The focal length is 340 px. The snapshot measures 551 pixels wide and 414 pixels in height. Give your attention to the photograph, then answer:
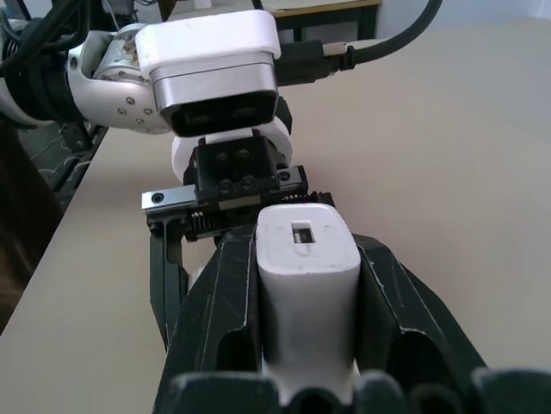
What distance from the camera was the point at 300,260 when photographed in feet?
0.23

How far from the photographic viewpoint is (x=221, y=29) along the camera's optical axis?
100mm

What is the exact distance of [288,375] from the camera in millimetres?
77

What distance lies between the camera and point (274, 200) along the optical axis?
0.15 m

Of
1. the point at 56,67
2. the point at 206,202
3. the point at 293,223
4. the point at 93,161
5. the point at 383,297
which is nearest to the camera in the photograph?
the point at 383,297

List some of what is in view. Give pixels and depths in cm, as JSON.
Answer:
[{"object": "white charger", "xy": [306, 294], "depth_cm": 6.9}]

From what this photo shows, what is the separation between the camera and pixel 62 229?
0.25 meters

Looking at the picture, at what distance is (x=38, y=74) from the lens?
0.21m

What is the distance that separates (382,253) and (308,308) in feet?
0.07

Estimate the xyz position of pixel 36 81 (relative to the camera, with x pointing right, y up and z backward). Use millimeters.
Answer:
(-147, 78, -211)

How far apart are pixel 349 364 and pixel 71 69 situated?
0.23m

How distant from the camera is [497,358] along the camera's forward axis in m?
0.14

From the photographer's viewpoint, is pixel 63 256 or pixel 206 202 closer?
pixel 206 202

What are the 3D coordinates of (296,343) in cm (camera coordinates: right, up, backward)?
(0.5, -3.0, -7.3)

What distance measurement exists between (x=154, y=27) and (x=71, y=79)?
0.14 metres

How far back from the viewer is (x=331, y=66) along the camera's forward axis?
0.13m

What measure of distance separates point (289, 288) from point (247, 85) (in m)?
0.06

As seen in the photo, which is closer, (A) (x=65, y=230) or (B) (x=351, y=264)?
(B) (x=351, y=264)
